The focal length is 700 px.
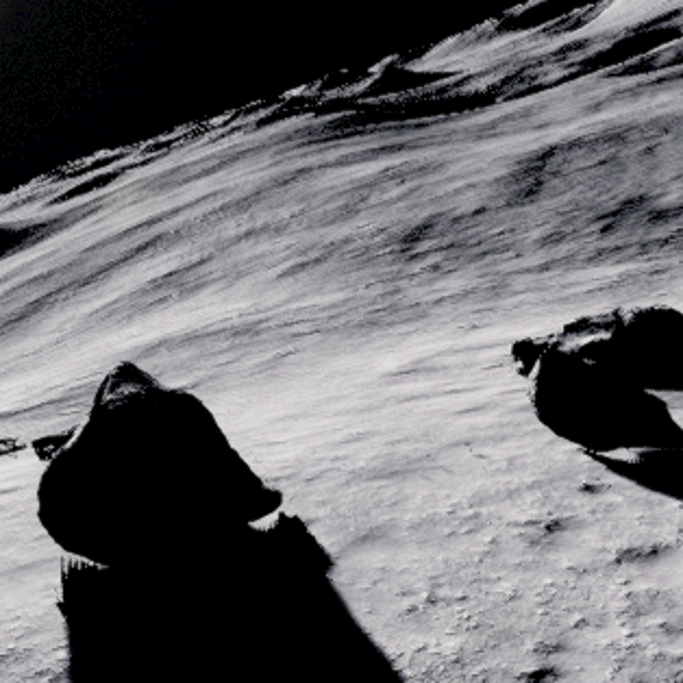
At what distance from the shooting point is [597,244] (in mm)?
36101

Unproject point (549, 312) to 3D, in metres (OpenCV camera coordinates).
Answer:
(7.05, -1.11, 26.59)

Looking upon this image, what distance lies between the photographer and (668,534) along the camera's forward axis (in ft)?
28.0

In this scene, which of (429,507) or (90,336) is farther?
(90,336)

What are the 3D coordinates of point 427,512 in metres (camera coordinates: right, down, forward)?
(1.04, 2.25, 9.78)

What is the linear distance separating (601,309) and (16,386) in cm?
2607

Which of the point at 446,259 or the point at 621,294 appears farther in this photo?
the point at 446,259

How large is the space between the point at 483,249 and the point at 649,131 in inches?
910

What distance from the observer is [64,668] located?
23.1 ft

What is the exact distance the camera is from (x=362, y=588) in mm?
7992

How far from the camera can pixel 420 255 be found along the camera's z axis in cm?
4102

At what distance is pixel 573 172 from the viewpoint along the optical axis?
49.9m

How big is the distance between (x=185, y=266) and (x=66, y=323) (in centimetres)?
1159

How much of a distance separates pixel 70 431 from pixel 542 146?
1998 inches

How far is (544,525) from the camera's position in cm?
900

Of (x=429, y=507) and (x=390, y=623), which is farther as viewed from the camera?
(x=429, y=507)

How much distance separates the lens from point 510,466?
37.3 feet

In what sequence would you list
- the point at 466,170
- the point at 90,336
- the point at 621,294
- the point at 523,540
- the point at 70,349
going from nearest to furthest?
1. the point at 523,540
2. the point at 621,294
3. the point at 70,349
4. the point at 90,336
5. the point at 466,170

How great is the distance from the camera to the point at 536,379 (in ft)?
36.5

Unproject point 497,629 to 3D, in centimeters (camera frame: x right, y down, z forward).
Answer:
(137, 268, 707)

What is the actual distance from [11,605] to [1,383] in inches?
1310

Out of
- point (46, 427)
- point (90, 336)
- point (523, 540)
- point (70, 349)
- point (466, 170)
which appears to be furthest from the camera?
point (466, 170)

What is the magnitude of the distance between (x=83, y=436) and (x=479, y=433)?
7511mm
